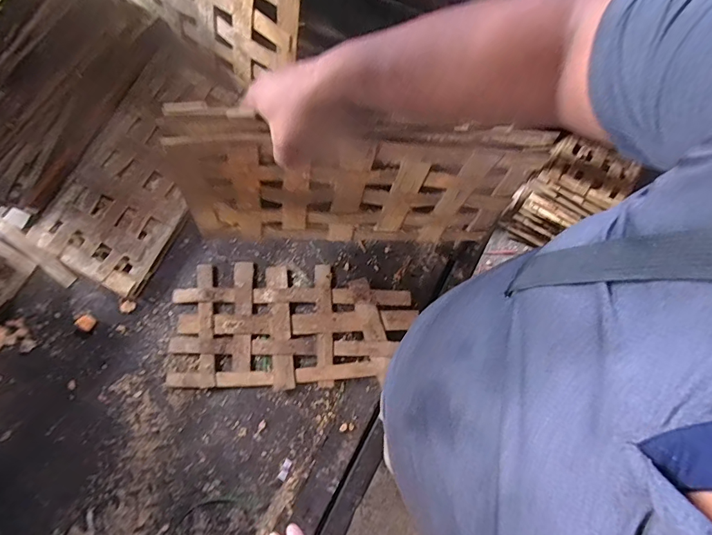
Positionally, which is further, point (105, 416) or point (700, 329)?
point (105, 416)

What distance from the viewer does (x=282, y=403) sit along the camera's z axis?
756 millimetres

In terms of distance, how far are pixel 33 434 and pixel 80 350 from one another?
6.09 inches

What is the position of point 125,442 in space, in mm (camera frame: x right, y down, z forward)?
(-407, 309, 748)

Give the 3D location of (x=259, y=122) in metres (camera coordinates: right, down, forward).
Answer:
(-0.108, -0.162, 0.472)

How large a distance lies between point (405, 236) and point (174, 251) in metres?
0.451

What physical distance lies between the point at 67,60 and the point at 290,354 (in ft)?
2.170

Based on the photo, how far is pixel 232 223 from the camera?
633mm

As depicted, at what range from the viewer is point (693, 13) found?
0.779ft

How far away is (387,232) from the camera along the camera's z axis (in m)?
0.681

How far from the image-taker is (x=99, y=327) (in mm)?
781

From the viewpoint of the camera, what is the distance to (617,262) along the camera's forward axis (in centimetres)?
22.8

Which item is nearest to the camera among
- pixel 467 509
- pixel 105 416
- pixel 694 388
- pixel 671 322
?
pixel 694 388

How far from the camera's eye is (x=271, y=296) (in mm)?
793

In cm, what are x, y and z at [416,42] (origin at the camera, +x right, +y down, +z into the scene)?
(5.1, -19.0, 35.9)

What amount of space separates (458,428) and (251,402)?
527 millimetres

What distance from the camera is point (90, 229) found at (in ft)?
2.638

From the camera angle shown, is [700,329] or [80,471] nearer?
[700,329]

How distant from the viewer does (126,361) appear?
2.544ft

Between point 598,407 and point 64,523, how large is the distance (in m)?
0.872

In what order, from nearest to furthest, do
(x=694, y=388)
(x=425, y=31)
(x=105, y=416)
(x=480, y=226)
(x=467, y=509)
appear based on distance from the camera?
(x=694, y=388) < (x=467, y=509) < (x=425, y=31) < (x=480, y=226) < (x=105, y=416)

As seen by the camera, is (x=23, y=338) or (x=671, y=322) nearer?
(x=671, y=322)
